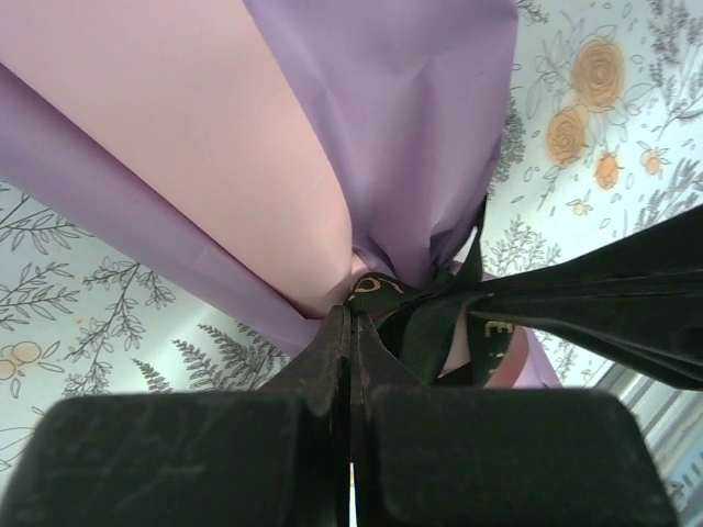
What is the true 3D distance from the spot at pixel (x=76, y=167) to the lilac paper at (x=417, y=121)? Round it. ~11 cm.
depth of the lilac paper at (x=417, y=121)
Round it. ~16 cm.
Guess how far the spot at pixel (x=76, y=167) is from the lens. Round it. ~11 cm.
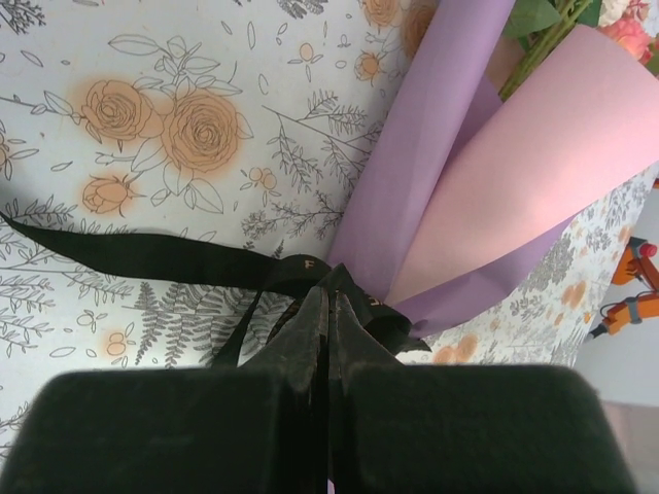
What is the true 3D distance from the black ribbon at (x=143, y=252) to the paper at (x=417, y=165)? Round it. ~16 cm.
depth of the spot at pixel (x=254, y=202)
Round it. ~24 cm.
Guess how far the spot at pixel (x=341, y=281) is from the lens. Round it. ~25 cm.
